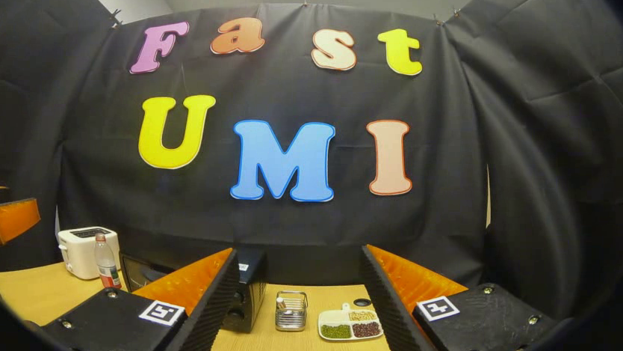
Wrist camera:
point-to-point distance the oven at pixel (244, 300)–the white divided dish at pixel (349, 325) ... 261 millimeters
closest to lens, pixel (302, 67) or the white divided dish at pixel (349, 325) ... the white divided dish at pixel (349, 325)
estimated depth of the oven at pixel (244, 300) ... 426 millimeters
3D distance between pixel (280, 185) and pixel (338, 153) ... 237 millimeters
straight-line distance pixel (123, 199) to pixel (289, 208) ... 655 millimeters
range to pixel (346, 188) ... 810 millimeters
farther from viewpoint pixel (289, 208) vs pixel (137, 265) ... pixel (289, 208)
